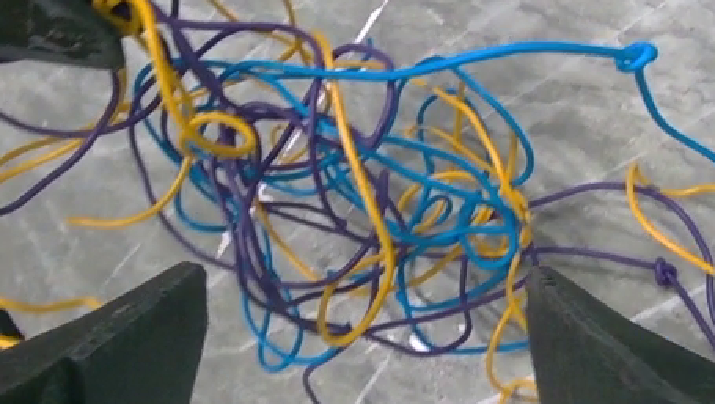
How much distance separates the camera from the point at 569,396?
roughly 0.113 m
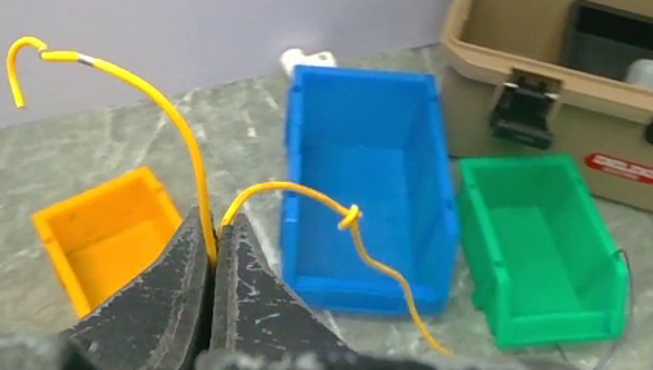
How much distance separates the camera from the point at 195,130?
roughly 0.786 m
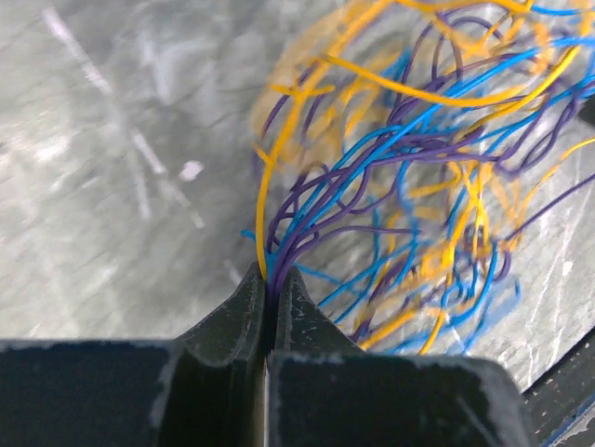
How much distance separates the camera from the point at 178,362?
roughly 0.035 m
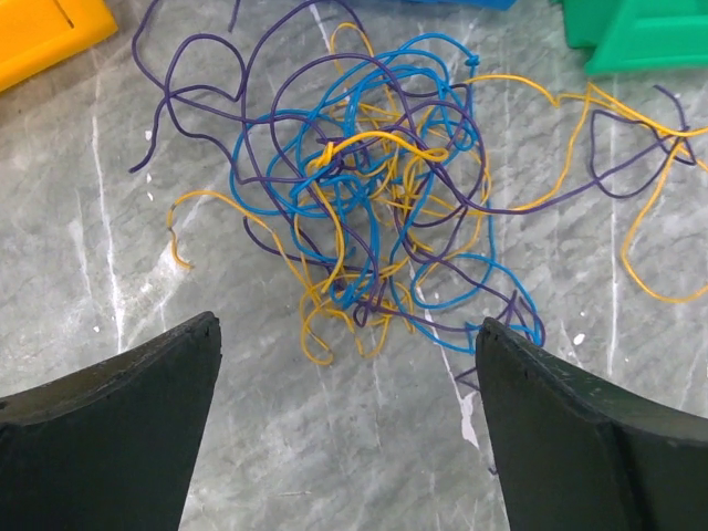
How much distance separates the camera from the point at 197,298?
roughly 0.237 m
